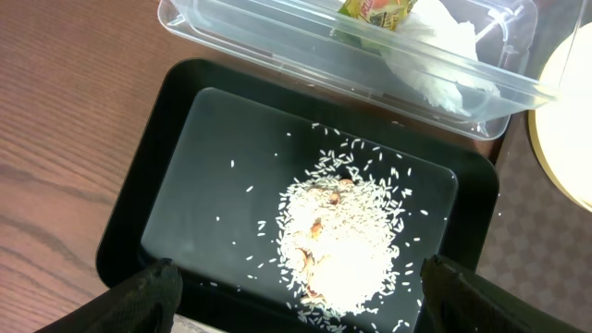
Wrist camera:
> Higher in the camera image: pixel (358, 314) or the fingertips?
The fingertips.
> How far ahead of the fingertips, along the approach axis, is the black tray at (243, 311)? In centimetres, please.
10 centimetres.
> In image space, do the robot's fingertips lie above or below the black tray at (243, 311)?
Above.
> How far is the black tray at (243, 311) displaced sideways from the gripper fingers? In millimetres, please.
Left by 45 millimetres.
